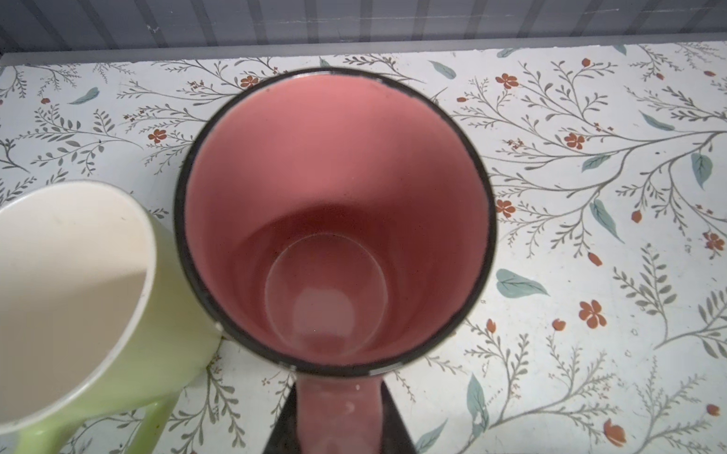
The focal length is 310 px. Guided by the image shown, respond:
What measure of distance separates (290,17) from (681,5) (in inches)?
15.38

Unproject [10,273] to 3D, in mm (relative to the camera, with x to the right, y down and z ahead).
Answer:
(-147, 18, 119)

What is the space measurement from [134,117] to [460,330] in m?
0.311

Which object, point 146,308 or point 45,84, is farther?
point 45,84

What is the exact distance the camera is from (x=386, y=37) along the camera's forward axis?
1.116ft

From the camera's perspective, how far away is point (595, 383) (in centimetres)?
19.7

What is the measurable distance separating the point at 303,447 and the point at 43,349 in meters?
0.139

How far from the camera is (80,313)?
15.4 cm

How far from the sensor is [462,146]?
0.097 meters

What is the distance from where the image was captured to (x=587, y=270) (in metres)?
0.225

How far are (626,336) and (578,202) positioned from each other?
8.8 centimetres

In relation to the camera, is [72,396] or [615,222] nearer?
[72,396]

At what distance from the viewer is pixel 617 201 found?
0.814 feet

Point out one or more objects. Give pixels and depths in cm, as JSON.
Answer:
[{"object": "green mug", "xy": [34, 306], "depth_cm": 13.1}]

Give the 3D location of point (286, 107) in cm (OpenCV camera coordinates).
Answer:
(-2.7, -3.9, 10.6)

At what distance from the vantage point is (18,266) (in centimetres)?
12.2

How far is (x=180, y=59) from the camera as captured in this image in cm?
29.1

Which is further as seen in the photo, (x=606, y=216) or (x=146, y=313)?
(x=606, y=216)
